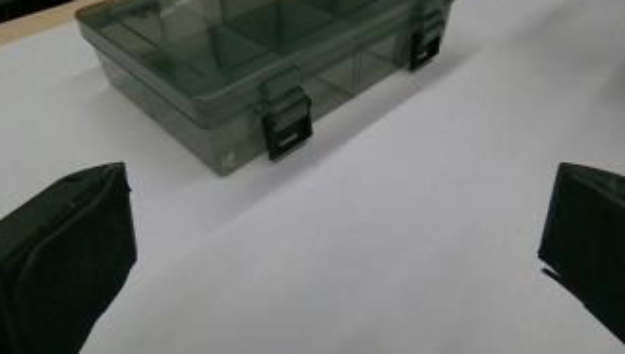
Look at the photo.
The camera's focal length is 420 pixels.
Q: What's nearer the camera in this picture, pixel x=335, y=60 or the box near x=275, y=31?
A: pixel x=335, y=60
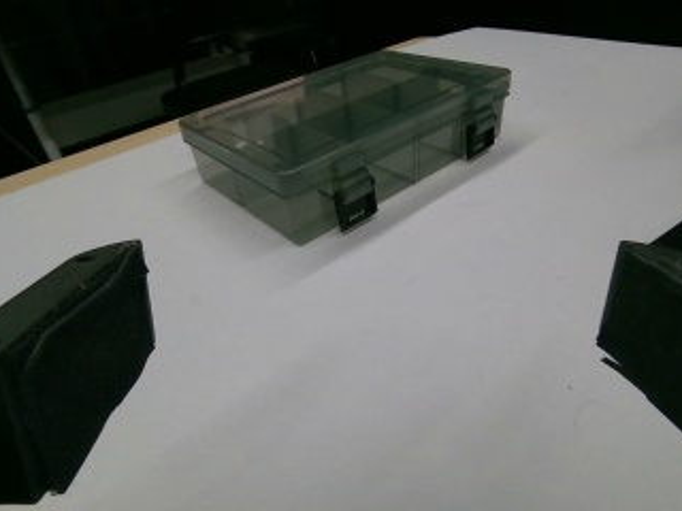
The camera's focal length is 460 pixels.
Q: What's nearer the camera in this picture, pixel x=33, y=443 or pixel x=506, y=167?
A: pixel x=33, y=443
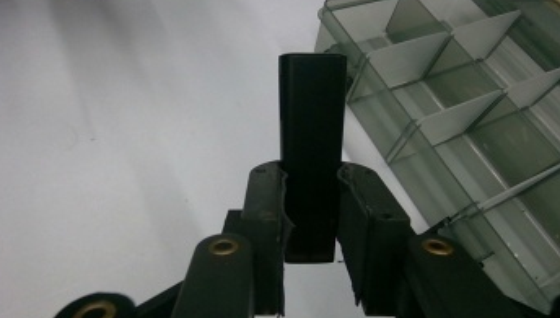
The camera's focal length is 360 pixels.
Q: What's nearer the camera in this picture, pixel x=243, y=168 or the black rectangular block near x=311, y=113?
A: the black rectangular block near x=311, y=113
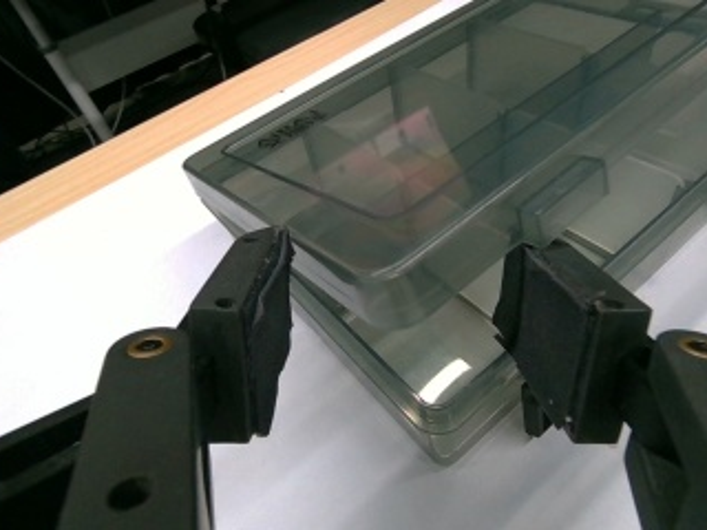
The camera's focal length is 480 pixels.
Q: What's nearer the camera in this picture, the box near x=515, y=122 or pixel x=186, y=215?
A: the box near x=515, y=122
